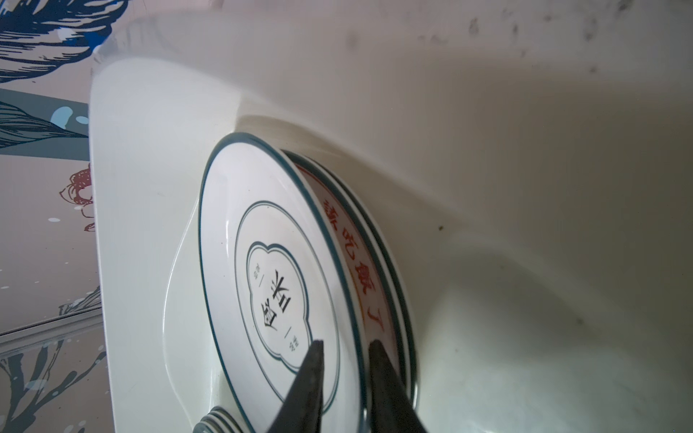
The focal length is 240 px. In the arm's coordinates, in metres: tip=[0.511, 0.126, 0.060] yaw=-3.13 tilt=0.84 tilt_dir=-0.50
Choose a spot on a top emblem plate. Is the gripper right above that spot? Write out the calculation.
Top emblem plate: pixel (262, 262)
Spot straight below the gripper: (345, 349)
Gap right in the picture ≈ -0.081 m
Gap up in the picture ≈ 0.015 m
Picture right, in the arm's axes = (cos(yaw), sin(yaw)) = (cos(-3.13), sin(-3.13)) = (-1.000, -0.012)
Picture up, in the arm's axes = (-sin(yaw), cos(yaw)) = (0.012, -1.000)
Move = gap right * picture right + gap up * picture up = -0.081 * (-1.000, -0.012) + 0.015 * (0.012, -1.000) = (0.081, -0.014) m
Target = tip + move = (0.511, 0.126) + (0.081, -0.014) = (0.592, 0.112) m
Distance to move = sqrt(0.081^2 + (-0.014)^2) = 0.082 m
Lined up (within 0.02 m)? 0.082 >= 0.02, so no
